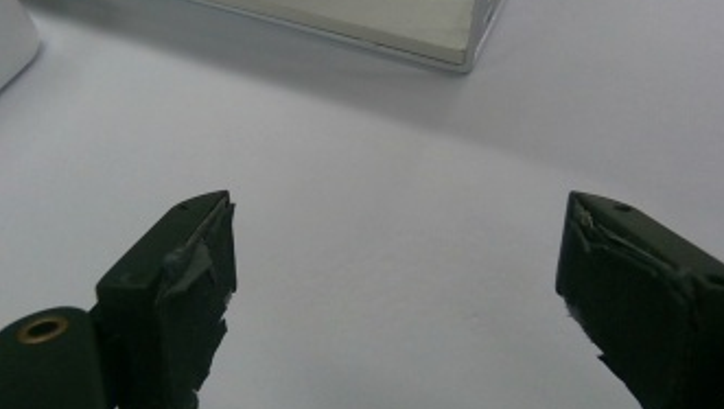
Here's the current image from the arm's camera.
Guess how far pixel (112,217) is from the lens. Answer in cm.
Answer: around 22 centimeters
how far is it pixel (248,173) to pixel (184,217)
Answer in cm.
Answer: around 15 centimeters
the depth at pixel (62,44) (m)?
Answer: around 0.29 meters
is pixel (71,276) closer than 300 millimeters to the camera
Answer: yes
